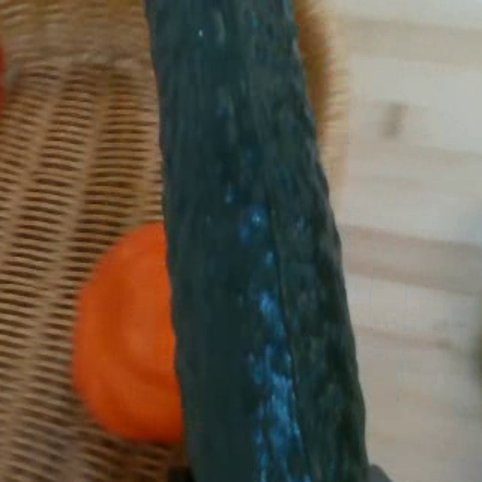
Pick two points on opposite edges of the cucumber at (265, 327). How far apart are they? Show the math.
True size ≈ 2.9 cm
Edge pixels: (178, 338), (348, 317)
Apparent size = √((348 - 178)² + (338 - 317)²) = 171 px
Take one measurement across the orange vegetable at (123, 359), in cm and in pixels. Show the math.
True size ≈ 7.2 cm
Edge pixels: (114, 247), (131, 440)
Apparent size = √((131 - 114)² + (440 - 247)²) = 194 px
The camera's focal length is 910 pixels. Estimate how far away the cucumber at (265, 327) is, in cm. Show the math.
Depth = focal length · true size / apparent size = 910 · 2.9 / 171 = 15.4 cm
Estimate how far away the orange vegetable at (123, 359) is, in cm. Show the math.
Depth = focal length · true size / apparent size = 910 · 7.2 / 194 = 33.8 cm
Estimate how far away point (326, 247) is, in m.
0.157
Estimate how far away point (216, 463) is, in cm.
14.9
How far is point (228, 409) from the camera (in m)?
0.149
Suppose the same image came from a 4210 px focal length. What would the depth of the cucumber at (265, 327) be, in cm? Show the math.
Depth = focal length · true size / apparent size = 4210 · 2.9 / 171 = 71.4 cm
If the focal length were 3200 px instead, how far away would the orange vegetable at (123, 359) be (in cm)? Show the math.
Depth = focal length · true size / apparent size = 3200 · 7.2 / 194 = 118.8 cm
